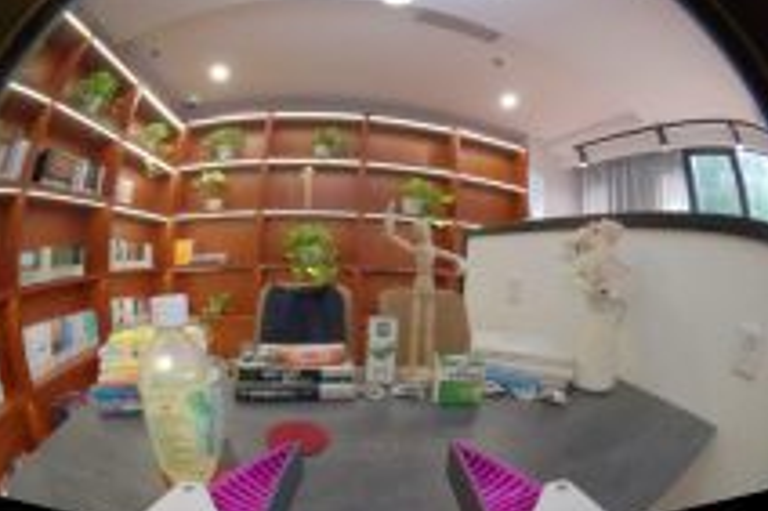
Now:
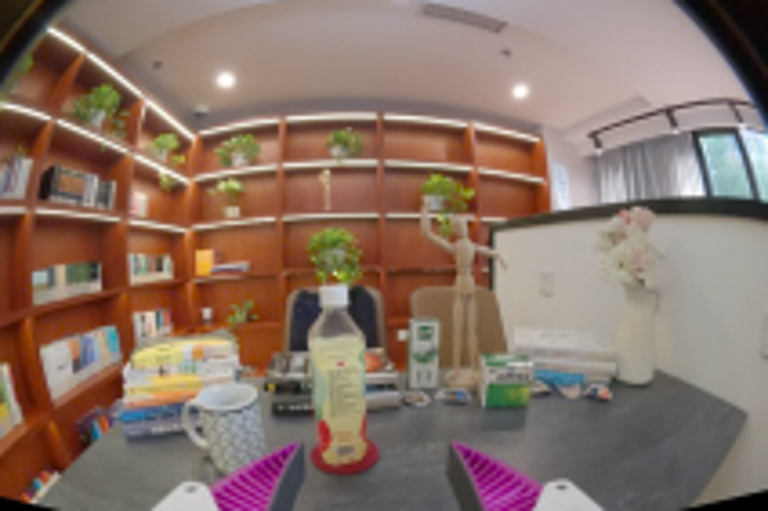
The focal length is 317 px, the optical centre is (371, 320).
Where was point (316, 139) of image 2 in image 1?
[302, 136]
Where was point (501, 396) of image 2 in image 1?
[452, 394]
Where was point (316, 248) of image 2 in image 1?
[294, 244]
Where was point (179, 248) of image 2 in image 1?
[160, 236]
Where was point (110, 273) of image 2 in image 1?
[92, 258]
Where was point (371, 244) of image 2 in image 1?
[347, 243]
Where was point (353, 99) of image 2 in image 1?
[341, 99]
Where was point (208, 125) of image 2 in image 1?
[198, 116]
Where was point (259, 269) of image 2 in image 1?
[236, 262]
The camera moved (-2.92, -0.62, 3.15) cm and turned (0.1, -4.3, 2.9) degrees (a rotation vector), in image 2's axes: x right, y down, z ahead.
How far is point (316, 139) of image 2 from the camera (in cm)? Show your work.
Same point in image 1: (302, 136)
Lens distortion: too large to triangulate
Depth by eye ≈ 233.8 cm
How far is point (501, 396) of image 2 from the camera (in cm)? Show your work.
Same point in image 1: (452, 394)
Lens distortion: too large to triangulate
Depth by eye ≈ 49.0 cm
